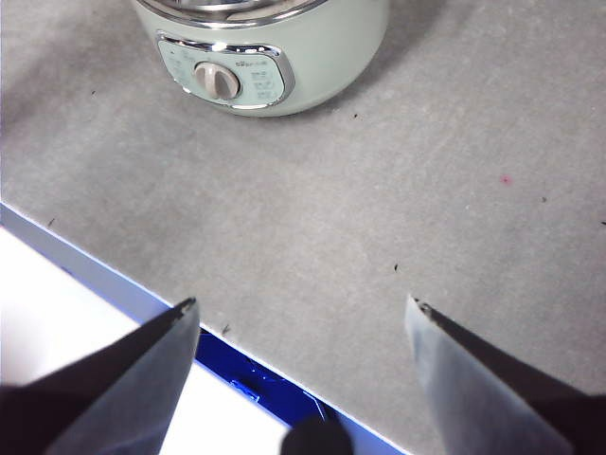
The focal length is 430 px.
- larger camera distance the pot at (323,46) or point (163,424): pot at (323,46)
- point-to-point distance the pot at (323,46)–point (163,424) (inches): 12.8
- closest between point (555,74) and point (223,421): point (223,421)
- point (111,207) camera range (inches): 17.1
- further back: point (277,76) or point (435,394): point (277,76)
- measured depth of point (232,440) (inches): 13.8
